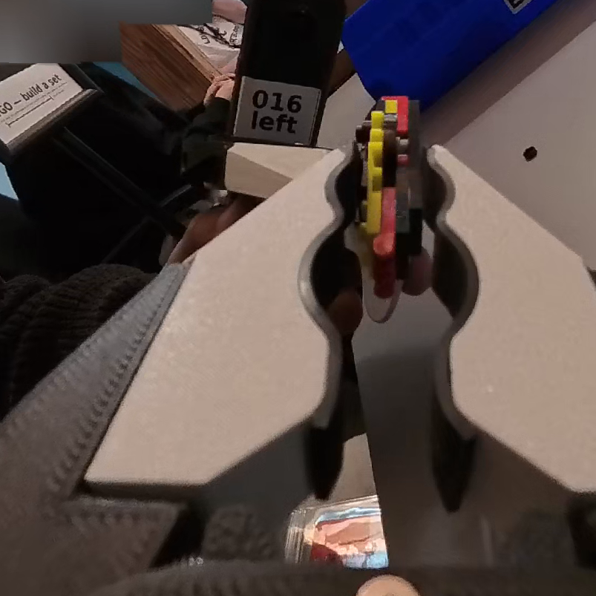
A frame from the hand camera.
Operator: Depth estimate for pixel (366, 12), please. I need it in mm. Return JSON.
Robot: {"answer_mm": 434}
Operator: How far does pixel (482, 485) lie from the point of view of this shot (mm)? Return JSON.
Robot: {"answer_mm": 74}
Operator: Pixel (32, 121): more than 500 mm from the lens or not? Return JSON.
Robot: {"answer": true}
Operator: Let me check the distance from pixel (145, 493) to pixel (296, 373). I need it in mm. Return JSON.
Robot: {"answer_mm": 21}
Operator: Is distance camera to pixel (296, 373) smaller than 200 mm? Return JSON.
Robot: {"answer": true}
